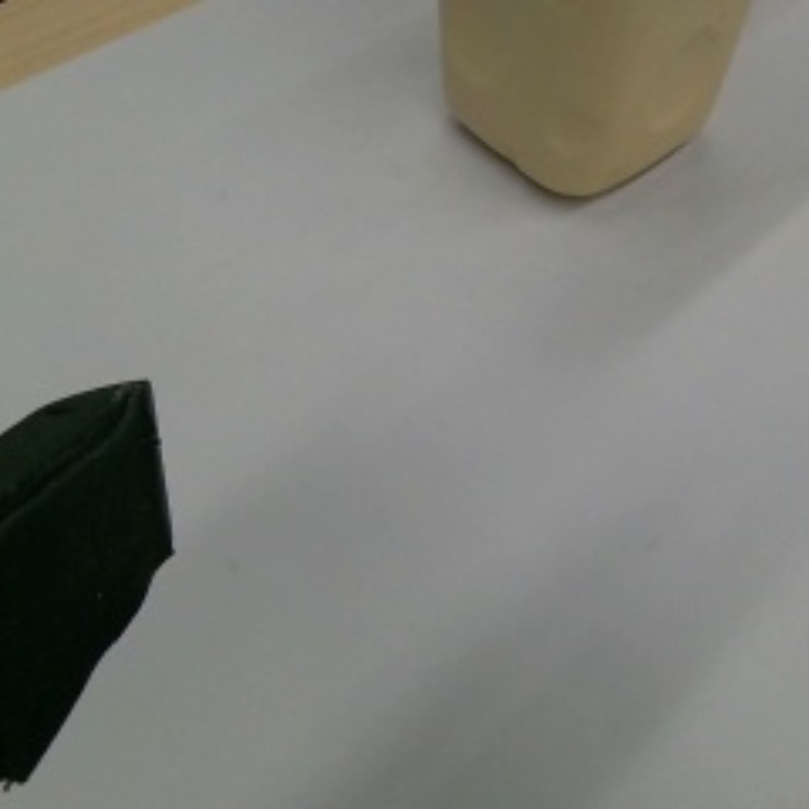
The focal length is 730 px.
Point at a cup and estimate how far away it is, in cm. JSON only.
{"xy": [591, 85], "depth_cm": 21.4}
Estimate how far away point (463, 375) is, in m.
0.224
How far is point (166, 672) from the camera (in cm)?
17.8
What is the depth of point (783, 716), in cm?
17.5
